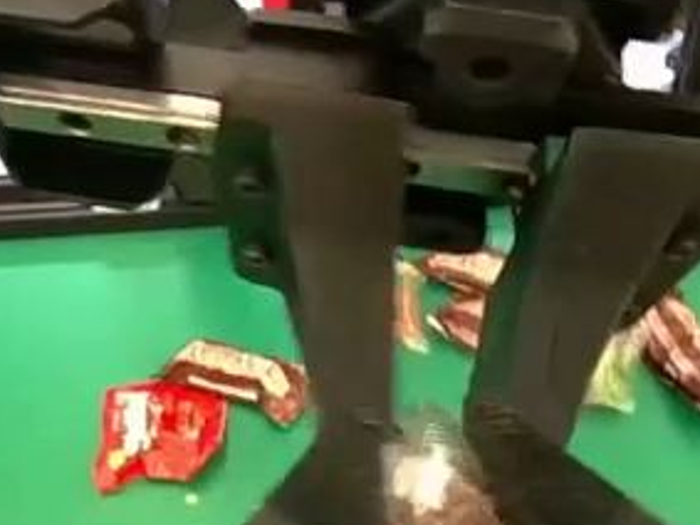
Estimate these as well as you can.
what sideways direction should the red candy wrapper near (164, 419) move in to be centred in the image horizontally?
right
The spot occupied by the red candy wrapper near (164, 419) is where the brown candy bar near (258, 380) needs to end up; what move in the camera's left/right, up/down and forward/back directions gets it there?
51 millimetres left, then 21 millimetres down, then 11 millimetres back
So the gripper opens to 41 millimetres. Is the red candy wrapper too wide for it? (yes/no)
yes
